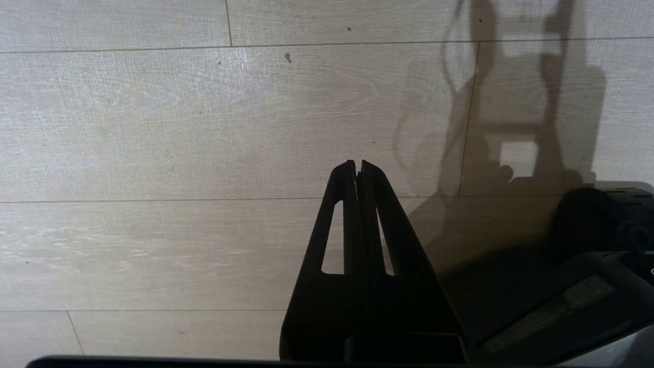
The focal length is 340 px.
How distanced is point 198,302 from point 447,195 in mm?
417

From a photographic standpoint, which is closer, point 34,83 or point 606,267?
point 606,267

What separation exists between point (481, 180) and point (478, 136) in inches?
2.43

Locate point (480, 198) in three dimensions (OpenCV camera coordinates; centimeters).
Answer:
(21.0, 2.0, 46.5)

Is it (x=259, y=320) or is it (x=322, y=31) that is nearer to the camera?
(x=322, y=31)

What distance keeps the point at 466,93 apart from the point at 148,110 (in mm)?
394

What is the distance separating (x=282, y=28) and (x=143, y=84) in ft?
0.605

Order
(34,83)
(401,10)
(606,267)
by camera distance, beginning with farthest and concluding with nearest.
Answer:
1. (34,83)
2. (401,10)
3. (606,267)

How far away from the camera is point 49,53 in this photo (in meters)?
0.405

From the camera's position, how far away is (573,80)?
0.404m

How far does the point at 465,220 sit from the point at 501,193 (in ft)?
0.195

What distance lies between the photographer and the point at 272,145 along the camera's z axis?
0.442 m

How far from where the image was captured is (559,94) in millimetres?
410

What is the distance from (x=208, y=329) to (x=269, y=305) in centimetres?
12.0

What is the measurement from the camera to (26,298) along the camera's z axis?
0.548 m

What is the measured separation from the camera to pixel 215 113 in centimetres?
42.8

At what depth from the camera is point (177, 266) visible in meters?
0.517

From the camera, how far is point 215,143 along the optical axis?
442 millimetres

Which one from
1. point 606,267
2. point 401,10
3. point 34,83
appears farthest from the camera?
point 34,83

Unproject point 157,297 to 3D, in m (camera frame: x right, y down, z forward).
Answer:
(-0.270, 0.181, 0.540)

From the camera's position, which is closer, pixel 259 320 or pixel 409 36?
pixel 409 36

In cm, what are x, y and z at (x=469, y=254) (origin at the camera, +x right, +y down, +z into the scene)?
(21.0, 10.3, 49.9)

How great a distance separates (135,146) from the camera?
44.7cm
